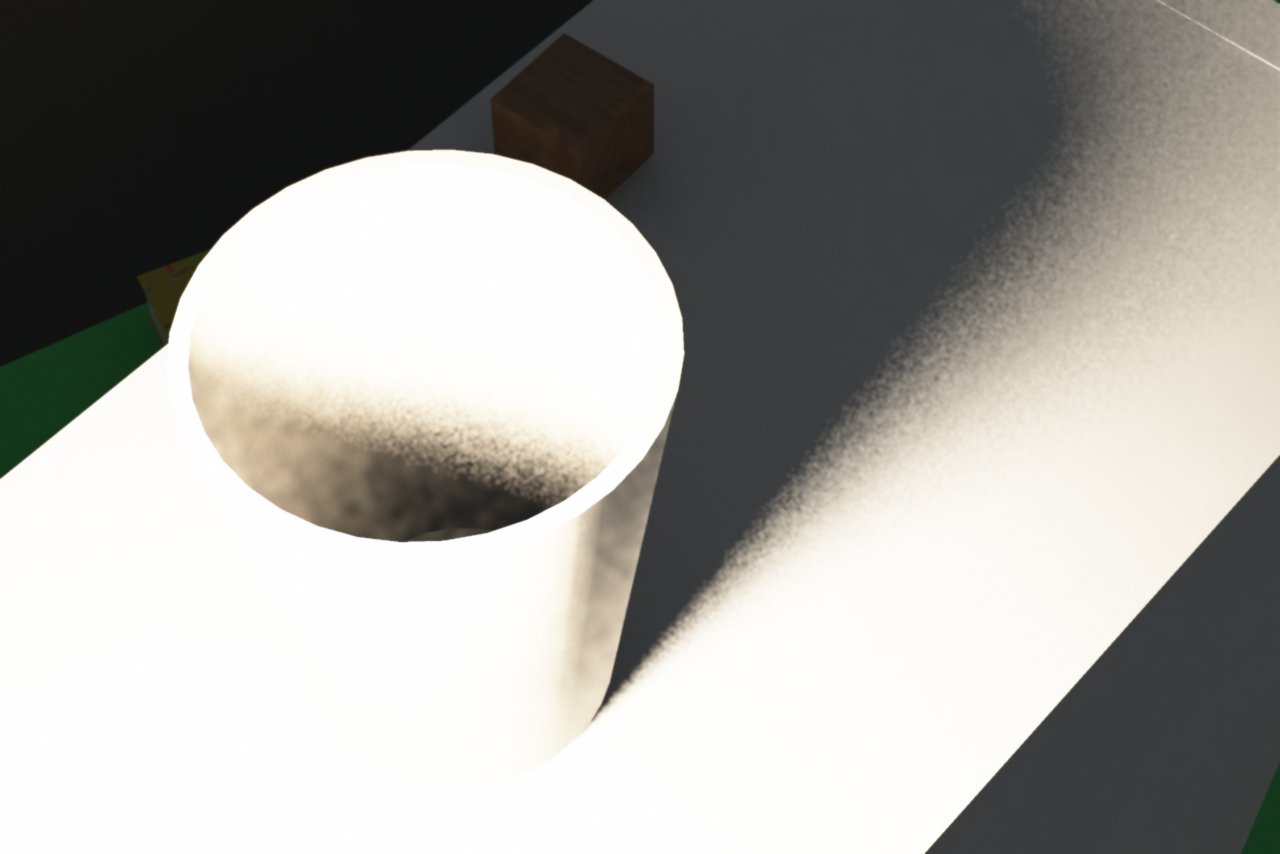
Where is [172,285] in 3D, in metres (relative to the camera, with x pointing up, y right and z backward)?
(0.067, -0.222, -1.209)

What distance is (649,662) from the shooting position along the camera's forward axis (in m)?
0.450

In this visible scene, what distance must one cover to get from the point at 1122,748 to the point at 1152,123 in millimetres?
128

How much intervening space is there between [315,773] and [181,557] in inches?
2.05

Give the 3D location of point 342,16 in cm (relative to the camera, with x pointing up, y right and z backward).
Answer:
(26.9, -19.5, -166.9)

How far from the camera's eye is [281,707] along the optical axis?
445 millimetres

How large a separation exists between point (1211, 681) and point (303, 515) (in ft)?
0.733

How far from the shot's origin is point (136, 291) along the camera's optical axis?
1758 mm

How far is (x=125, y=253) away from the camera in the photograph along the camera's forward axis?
172.4 centimetres

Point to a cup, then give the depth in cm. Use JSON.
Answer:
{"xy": [436, 423], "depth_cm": 44.2}

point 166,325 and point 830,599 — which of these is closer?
point 830,599

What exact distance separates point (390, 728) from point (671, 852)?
5.3 centimetres

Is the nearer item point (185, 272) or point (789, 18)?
point (789, 18)

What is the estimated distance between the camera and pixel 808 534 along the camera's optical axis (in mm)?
466

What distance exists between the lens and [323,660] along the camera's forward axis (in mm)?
402

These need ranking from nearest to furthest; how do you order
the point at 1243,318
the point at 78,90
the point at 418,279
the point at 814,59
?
1. the point at 418,279
2. the point at 1243,318
3. the point at 814,59
4. the point at 78,90

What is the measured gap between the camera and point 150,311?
123.0cm

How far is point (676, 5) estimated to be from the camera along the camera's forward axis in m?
0.544
